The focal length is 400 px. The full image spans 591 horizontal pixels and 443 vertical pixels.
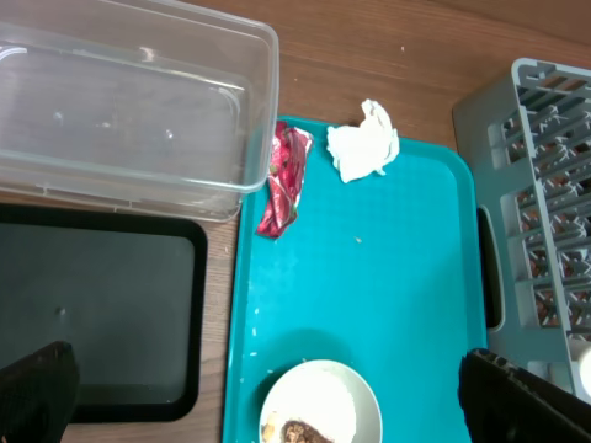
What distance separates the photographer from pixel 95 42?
43.2cm

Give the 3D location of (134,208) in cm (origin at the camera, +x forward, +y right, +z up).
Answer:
(40.5, -16.7, 1.3)

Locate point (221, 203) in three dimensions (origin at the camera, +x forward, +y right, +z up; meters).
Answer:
(0.400, -0.075, 0.018)

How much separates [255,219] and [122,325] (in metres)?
0.176

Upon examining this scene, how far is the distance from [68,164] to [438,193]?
1.418ft

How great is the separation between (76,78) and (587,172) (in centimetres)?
66.6

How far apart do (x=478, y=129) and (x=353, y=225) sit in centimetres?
21.9

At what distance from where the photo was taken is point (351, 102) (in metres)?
0.539

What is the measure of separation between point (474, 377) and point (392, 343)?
15.24 inches

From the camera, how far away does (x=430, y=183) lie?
0.535 meters

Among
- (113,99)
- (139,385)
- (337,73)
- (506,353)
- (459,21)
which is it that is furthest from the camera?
(459,21)

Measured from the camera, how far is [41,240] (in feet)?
1.243

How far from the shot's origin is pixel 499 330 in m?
0.484

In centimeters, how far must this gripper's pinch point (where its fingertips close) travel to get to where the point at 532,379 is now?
5.5

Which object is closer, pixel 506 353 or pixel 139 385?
pixel 139 385

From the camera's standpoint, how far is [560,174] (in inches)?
23.07

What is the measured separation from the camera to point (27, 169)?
0.336 metres

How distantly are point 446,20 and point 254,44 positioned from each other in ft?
1.233

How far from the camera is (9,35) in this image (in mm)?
412

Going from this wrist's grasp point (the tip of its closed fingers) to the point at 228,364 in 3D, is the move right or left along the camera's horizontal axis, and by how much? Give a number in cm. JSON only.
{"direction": "left", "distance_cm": 6.0}

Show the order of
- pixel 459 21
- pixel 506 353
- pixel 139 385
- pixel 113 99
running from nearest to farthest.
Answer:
pixel 139 385, pixel 113 99, pixel 506 353, pixel 459 21

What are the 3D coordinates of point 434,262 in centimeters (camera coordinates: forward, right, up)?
(50.4, 17.0, -5.1)

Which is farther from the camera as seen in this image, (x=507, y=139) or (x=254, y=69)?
(x=507, y=139)

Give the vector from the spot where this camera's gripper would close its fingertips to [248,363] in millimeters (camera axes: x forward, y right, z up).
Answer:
(312, -42, -112)

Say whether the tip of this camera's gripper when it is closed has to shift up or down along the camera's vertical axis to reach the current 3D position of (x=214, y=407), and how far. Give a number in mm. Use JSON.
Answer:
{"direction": "down", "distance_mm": 149}

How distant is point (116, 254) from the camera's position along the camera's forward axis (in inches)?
15.59

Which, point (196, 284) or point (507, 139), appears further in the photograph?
point (507, 139)
